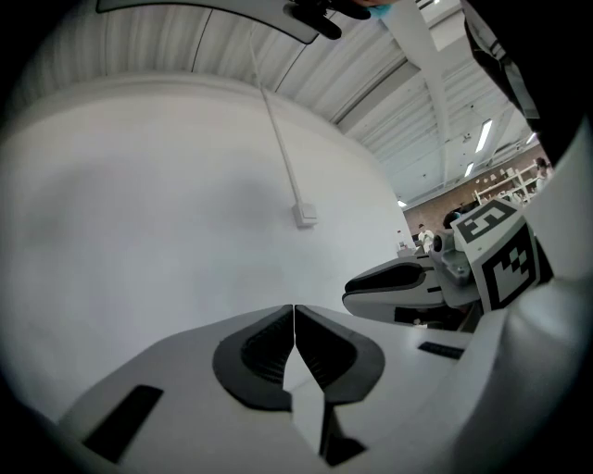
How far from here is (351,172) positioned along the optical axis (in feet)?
3.211

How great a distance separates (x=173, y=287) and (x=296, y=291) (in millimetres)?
334

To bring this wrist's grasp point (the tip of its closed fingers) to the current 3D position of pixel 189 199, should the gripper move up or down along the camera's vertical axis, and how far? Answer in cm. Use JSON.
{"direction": "up", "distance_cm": 15.6}

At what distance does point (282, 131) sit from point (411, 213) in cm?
614.3

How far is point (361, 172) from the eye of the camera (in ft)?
3.725

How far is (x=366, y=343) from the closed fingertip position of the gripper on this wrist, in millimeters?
64

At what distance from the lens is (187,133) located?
0.359 metres

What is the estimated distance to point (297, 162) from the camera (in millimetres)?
629

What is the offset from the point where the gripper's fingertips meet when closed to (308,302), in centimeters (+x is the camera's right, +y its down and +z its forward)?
(3.6, 15.9, 31.8)

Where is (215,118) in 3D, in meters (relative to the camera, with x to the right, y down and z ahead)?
(-0.338, -0.510, 0.443)

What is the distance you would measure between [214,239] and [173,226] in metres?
0.110

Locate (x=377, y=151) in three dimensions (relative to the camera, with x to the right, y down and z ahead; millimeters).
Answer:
(1271, -1314, 1766)

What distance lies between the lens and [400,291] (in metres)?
0.106

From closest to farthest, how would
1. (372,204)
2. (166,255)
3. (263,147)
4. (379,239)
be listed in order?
(166,255) → (263,147) → (379,239) → (372,204)

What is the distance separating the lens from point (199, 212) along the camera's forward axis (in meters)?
0.331

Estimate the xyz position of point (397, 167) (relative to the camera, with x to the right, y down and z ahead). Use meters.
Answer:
(1.973, -1.337, 2.155)

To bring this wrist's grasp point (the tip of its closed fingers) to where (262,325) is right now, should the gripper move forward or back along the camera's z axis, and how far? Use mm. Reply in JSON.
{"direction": "back", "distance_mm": 39}

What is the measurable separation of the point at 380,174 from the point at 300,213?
1735 millimetres

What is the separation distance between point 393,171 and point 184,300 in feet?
10.889

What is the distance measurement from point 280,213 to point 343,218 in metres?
0.364

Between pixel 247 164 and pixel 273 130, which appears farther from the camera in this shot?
pixel 273 130

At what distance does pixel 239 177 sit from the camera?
0.430 m

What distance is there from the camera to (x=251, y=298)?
0.341 meters

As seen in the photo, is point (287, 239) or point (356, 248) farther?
point (356, 248)

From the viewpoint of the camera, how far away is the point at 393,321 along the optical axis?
0.103 metres

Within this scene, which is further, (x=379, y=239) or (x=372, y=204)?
(x=372, y=204)

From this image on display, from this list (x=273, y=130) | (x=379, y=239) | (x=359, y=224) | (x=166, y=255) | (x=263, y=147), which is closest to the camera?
(x=166, y=255)
